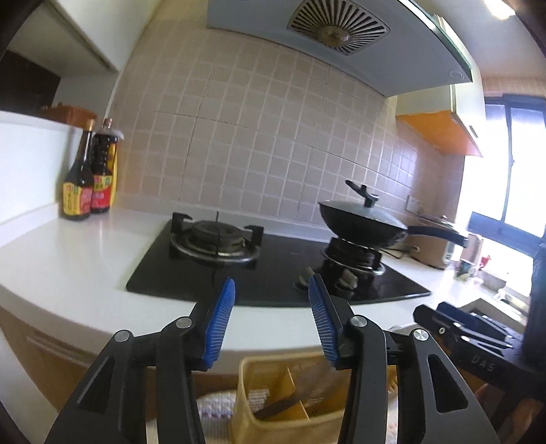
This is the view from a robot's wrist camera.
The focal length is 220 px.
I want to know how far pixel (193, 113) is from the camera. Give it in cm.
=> 64.7
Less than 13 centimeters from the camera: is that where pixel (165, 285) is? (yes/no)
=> no
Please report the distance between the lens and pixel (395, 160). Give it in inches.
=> 37.0
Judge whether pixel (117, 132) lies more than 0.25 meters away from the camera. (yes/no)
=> yes
